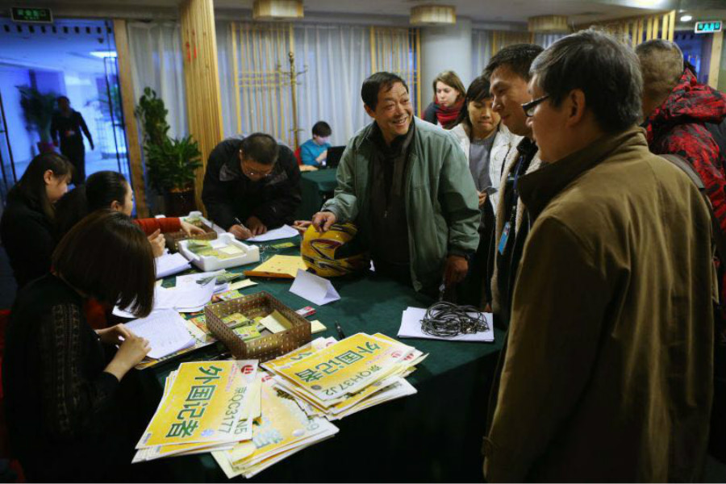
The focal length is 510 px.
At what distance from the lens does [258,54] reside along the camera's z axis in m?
6.89

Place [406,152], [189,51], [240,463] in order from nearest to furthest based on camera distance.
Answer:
[240,463]
[406,152]
[189,51]

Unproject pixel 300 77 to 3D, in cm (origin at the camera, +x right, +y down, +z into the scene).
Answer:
(-89, -236, 727)

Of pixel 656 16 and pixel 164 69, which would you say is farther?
pixel 656 16

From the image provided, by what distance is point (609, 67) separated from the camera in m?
0.94

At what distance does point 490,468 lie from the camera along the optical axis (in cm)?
106

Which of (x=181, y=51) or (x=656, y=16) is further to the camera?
(x=656, y=16)

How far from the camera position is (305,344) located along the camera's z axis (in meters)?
1.75

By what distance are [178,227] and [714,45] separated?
12.1m

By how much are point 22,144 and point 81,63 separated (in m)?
1.23

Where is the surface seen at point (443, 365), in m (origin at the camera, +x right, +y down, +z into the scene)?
(0.25, 0.39, 1.59)

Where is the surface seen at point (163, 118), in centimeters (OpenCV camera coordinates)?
(-246, -152, 627)

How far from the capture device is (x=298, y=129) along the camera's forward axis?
7.28 meters

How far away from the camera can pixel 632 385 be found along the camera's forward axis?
37.8 inches

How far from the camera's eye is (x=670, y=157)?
1.64m

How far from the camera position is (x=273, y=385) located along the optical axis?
150 centimetres

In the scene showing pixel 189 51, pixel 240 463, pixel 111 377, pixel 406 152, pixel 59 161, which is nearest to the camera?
pixel 240 463

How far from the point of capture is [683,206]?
1011 millimetres

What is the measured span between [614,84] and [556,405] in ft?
2.01

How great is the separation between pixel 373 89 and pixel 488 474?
5.81 ft

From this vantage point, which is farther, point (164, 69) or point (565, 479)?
point (164, 69)

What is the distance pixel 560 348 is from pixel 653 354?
0.21 metres

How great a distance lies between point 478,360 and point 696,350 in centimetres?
66
